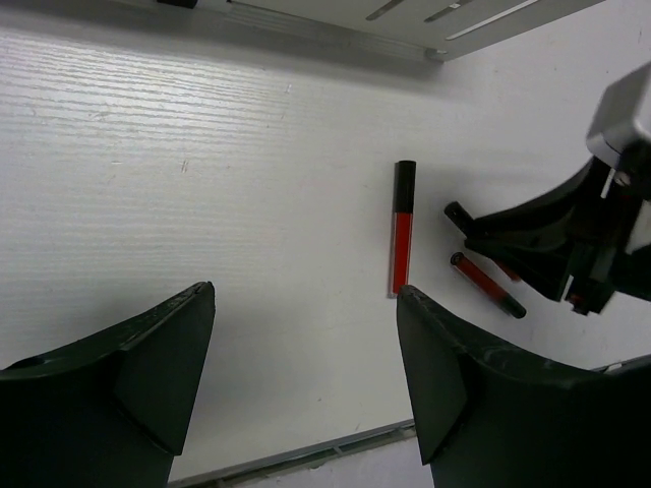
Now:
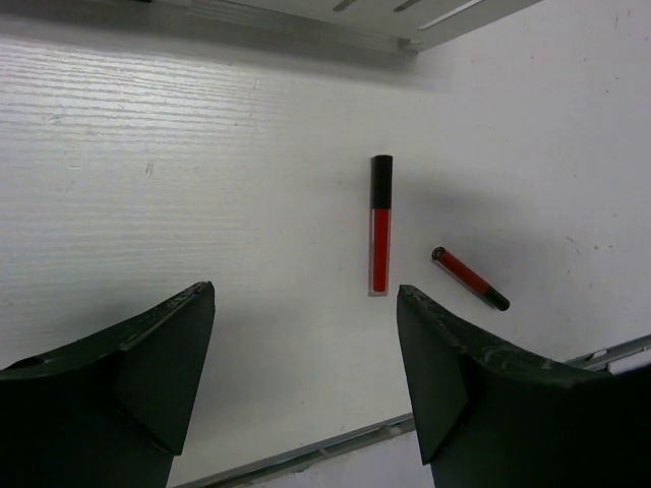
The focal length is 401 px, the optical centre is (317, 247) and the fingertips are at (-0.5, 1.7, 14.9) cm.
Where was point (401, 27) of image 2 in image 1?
[429, 37]
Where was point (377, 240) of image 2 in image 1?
[398, 243]
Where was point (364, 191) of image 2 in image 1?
[388, 195]
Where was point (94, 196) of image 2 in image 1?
[132, 191]
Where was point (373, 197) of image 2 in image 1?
[395, 201]
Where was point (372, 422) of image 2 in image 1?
[386, 423]
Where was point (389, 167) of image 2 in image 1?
[412, 172]
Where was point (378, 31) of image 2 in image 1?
[407, 40]
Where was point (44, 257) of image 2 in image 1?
[83, 247]
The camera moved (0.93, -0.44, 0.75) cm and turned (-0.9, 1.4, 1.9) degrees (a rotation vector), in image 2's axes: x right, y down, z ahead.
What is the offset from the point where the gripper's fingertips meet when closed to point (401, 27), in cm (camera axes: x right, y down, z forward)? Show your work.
In image 1: (429, 37)
Lens distortion: small, but the point shifts too little to triangulate reliably
Depth: about 25.1 cm
Right of the camera = (x - centre x) * depth / focal length = (401 - 317) * 25.1 / 401 = 5.3 cm
Down from the camera = (y - centre y) * depth / focal length = (27 - 247) * 25.1 / 401 = -13.8 cm
From the fingertips = (right, down, depth) - fingertips = (5.3, -13.8, 25.1) - (-0.5, 1.7, 14.9) = (5.8, -15.5, 10.2) cm
Between the fingers? no
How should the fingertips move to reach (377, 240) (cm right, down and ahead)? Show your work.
In image 1: (398, 243)
Lens distortion: small, but the point shifts too little to triangulate reliably
Depth: about 29.6 cm
Right of the camera = (x - centre x) * depth / focal length = (377 - 317) * 29.6 / 401 = 4.4 cm
Down from the camera = (y - centre y) * depth / focal length = (240 - 247) * 29.6 / 401 = -0.5 cm
From the fingertips = (right, down, depth) - fingertips = (4.4, -0.5, 29.6) - (-0.5, 1.7, 14.9) = (4.9, -2.2, 14.7) cm
Between the fingers? no
